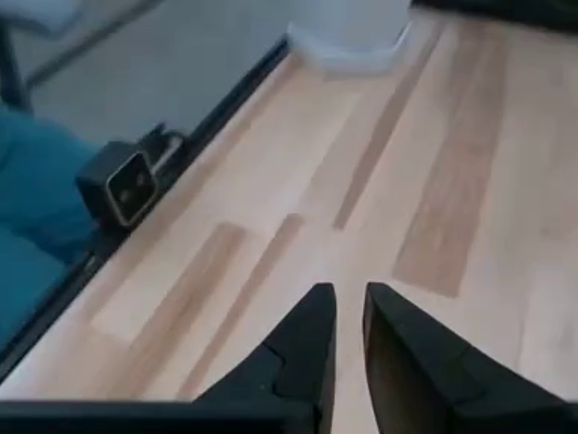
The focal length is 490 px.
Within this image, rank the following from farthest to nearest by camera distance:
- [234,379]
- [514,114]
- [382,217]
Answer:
[514,114] → [382,217] → [234,379]

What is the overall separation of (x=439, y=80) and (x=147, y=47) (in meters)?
1.600

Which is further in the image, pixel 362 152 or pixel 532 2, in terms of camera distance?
pixel 532 2

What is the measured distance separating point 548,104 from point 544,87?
28mm

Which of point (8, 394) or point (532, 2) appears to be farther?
point (532, 2)

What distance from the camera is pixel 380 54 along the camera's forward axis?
0.514 metres

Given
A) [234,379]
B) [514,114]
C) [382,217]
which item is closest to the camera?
[234,379]

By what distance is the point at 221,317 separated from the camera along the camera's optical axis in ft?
1.035

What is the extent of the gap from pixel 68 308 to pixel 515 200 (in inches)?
13.23

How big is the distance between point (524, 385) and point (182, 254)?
1.008 feet

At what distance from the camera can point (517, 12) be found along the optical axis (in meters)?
0.593

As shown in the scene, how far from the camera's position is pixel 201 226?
0.367 metres

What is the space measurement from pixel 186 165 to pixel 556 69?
0.389 metres

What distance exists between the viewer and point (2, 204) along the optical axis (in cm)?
59.9

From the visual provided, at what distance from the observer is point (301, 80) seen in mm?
491

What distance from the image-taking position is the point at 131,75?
5.642ft

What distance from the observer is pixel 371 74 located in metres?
0.495

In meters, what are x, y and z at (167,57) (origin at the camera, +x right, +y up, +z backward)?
(-0.442, 0.581, -1.793)

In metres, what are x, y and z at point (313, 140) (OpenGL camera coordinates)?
(0.022, 0.067, -0.429)

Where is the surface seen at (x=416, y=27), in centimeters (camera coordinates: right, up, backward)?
(14.8, 21.8, -55.7)

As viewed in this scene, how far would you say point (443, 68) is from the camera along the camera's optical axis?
500 mm

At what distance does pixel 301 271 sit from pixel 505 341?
13.9 cm
